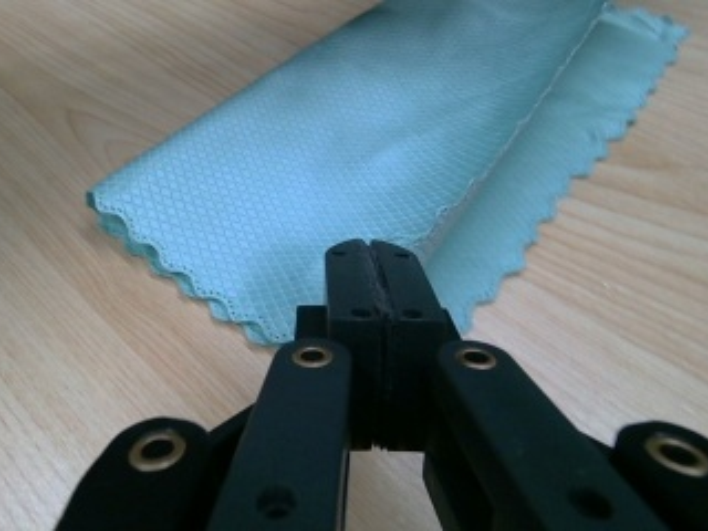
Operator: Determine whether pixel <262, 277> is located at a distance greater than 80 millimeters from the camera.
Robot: yes
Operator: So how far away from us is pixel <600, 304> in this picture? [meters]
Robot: 0.142
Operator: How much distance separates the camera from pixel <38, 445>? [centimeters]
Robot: 11.4
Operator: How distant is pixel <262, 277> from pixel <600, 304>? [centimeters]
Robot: 9.8
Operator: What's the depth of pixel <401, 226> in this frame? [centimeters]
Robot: 15.4
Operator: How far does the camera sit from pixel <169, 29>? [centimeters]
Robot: 23.8
